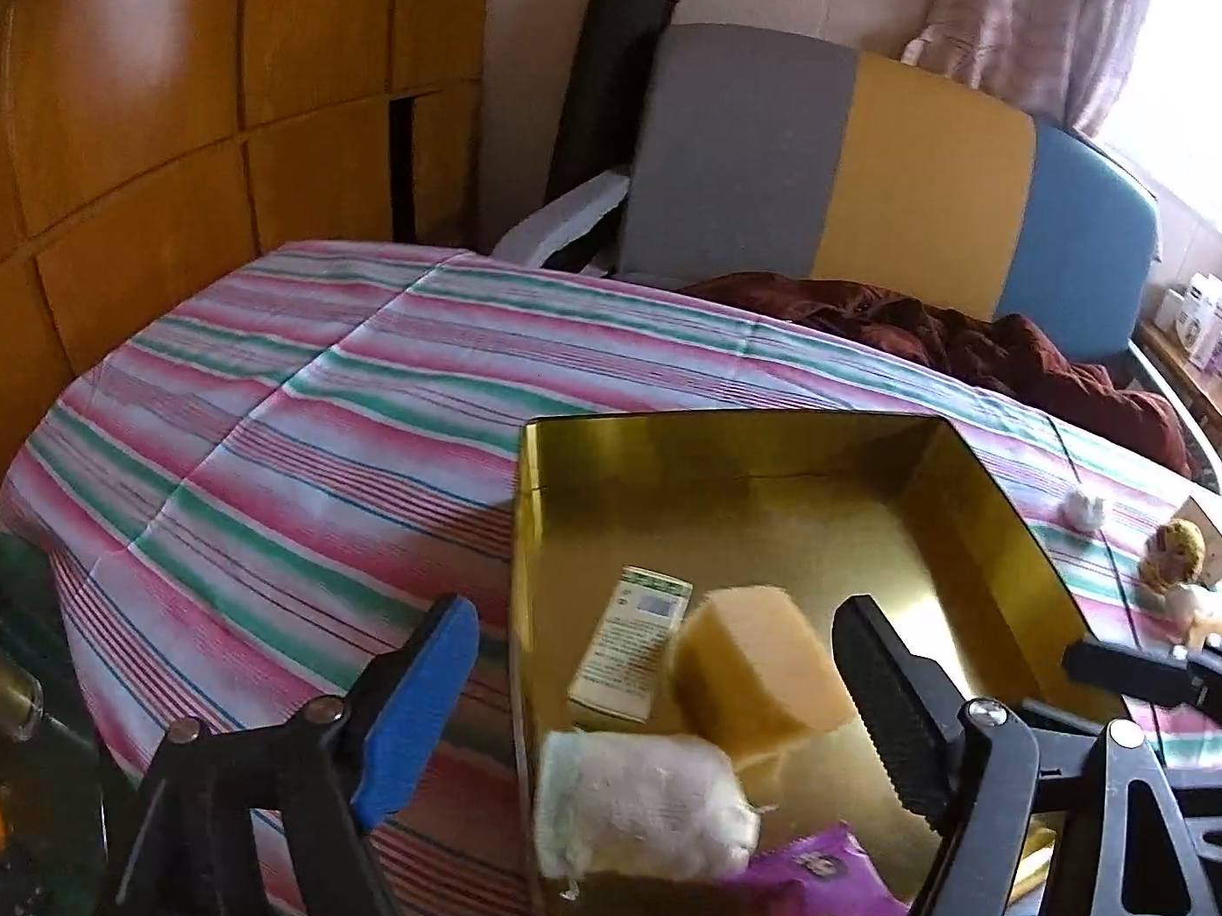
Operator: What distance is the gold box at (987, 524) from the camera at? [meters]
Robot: 0.288 meters, roughly.
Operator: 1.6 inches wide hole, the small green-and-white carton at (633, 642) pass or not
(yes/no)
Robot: yes
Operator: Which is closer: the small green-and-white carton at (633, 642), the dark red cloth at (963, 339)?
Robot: Going with the small green-and-white carton.
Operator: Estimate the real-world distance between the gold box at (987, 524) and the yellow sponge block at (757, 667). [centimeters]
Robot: I get 20.6 centimeters.
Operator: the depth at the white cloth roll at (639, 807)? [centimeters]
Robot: Maybe 14.8 centimeters.
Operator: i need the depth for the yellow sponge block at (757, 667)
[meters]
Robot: The depth is 0.179 meters.
